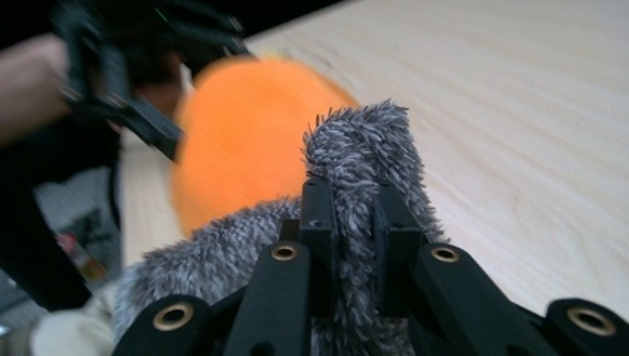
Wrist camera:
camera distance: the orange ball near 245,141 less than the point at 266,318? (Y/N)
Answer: N
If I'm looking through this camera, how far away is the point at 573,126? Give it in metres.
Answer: about 0.239 m
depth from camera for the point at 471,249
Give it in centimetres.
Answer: about 18.5 cm
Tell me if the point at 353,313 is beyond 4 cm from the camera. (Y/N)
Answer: Y
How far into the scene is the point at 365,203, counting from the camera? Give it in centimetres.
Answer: about 9.0 cm
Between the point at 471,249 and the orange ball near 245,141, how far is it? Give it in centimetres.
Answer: about 14.0 cm
